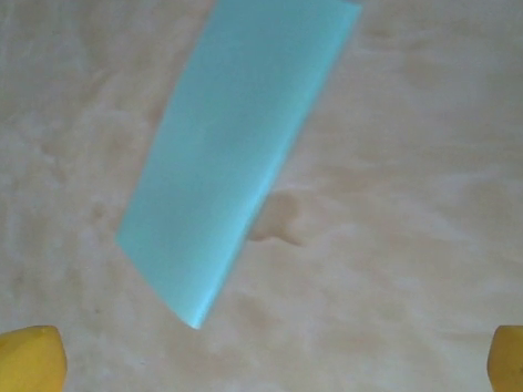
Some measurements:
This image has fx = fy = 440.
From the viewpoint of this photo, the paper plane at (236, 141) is two hundred fifty-one millimetres away.
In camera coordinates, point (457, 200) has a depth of one hundred eighty-one millimetres.
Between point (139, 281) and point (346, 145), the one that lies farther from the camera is point (139, 281).
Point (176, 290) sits two hundred sixty-eight millimetres from the camera.
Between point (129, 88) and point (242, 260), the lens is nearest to point (242, 260).
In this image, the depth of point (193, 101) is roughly two hundred seventy-three millimetres.
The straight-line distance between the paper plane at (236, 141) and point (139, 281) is one hundred fifteen millimetres.
